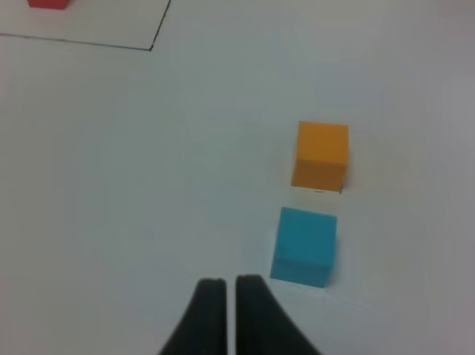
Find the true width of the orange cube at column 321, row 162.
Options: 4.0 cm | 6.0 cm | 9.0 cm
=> 4.0 cm
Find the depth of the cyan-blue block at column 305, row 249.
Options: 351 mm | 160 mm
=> 351 mm
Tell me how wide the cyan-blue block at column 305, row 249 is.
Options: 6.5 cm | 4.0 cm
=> 4.0 cm
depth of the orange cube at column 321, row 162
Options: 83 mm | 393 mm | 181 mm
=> 393 mm
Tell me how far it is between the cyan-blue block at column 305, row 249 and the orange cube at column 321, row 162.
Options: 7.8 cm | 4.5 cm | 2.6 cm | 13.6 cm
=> 7.8 cm
